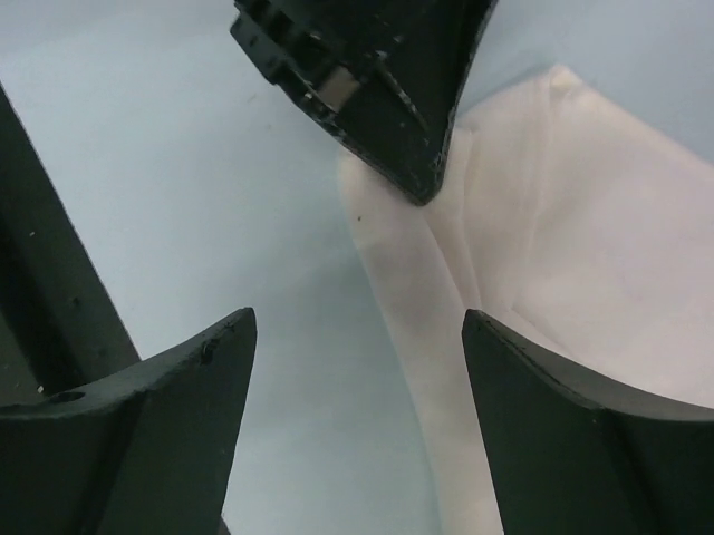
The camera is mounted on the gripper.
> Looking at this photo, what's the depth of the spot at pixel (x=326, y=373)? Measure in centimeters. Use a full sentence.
The camera is separated from the spot at pixel (x=326, y=373) by 20.1 cm.
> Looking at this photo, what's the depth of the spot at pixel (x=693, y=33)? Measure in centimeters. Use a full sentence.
The camera is separated from the spot at pixel (x=693, y=33) by 21.1 cm.
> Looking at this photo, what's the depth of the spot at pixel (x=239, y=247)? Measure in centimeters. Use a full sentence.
The camera is separated from the spot at pixel (x=239, y=247) by 19.9 cm.
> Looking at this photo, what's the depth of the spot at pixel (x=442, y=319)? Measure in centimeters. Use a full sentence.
The camera is separated from the spot at pixel (x=442, y=319) by 20.4 cm.
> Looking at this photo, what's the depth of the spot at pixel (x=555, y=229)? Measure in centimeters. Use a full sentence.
The camera is separated from the spot at pixel (x=555, y=229) by 20.6 cm.
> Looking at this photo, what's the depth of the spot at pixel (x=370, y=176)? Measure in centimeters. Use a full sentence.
The camera is separated from the spot at pixel (x=370, y=176) by 20.2 cm.
